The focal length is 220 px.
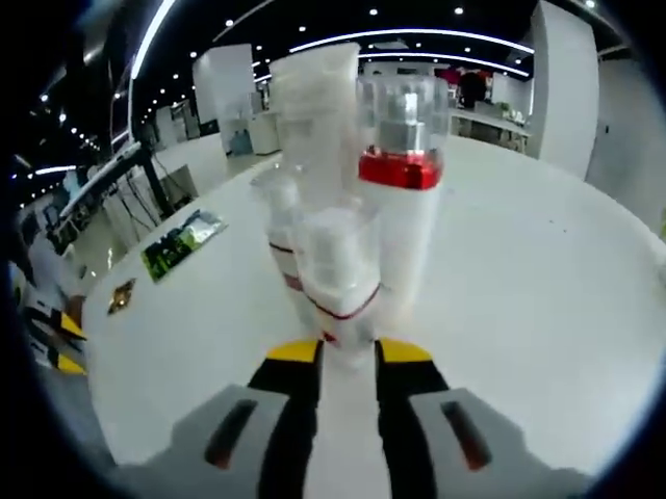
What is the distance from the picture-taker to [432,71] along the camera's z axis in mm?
3677

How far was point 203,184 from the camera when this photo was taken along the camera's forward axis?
163.7cm

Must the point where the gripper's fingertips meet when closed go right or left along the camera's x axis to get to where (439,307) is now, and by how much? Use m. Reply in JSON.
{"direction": "right", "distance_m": 0.070}

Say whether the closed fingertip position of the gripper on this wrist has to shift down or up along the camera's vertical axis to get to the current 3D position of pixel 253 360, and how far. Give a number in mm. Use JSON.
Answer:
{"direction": "down", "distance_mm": 38}

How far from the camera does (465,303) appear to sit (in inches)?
6.82

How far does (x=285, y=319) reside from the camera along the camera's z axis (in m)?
0.18

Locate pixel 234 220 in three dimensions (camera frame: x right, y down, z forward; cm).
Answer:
(-17.5, -3.6, 30.9)

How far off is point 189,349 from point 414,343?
200 mm

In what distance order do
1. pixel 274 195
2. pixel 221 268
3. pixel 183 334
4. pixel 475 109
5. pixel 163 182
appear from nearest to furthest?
pixel 274 195 → pixel 183 334 → pixel 221 268 → pixel 163 182 → pixel 475 109

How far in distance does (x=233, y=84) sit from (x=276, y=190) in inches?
197.31

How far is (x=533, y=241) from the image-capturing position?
22.6cm

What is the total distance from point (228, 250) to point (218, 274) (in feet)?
0.14

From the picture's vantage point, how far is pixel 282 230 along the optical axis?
0.382ft

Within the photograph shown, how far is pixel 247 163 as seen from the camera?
10.722 feet

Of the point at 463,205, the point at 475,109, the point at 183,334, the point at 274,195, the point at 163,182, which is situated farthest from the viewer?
the point at 475,109

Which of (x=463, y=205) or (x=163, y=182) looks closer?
(x=463, y=205)

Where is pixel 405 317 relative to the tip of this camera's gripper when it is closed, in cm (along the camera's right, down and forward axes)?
(3.6, 0.4, 3.7)

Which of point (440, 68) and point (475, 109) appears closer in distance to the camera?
point (475, 109)

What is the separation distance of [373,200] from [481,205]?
0.29 meters

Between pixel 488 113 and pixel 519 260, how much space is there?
3.25 m

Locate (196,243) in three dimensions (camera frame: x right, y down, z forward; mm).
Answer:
(-221, 0, 267)

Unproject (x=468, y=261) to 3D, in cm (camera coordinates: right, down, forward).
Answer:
(13.4, 1.9, 21.2)

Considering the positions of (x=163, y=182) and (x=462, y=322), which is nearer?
(x=462, y=322)

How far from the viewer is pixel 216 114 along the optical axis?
3.28 meters

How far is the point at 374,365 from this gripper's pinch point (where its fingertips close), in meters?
0.04

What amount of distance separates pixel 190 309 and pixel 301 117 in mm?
213

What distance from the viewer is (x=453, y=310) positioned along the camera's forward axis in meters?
0.17
